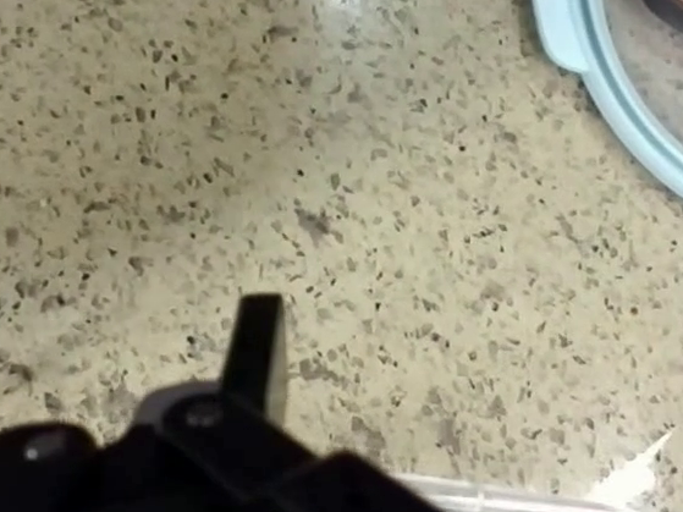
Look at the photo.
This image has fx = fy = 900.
The point at x=425, y=429 sits 29 centimetres from the camera.
Looking through the camera, the point at x=348, y=346 is about 29 centimetres away.
The image puts the point at x=574, y=78 at a depth of 31 centimetres.
The point at x=372, y=392 and the point at x=574, y=78 are 13 centimetres apart.
The camera is separated from the point at x=372, y=392 by 29 centimetres.
The estimated depth of the point at x=670, y=268 from the camera is 31 centimetres.
The point at x=425, y=429 and the point at x=670, y=268 are 10 centimetres apart.
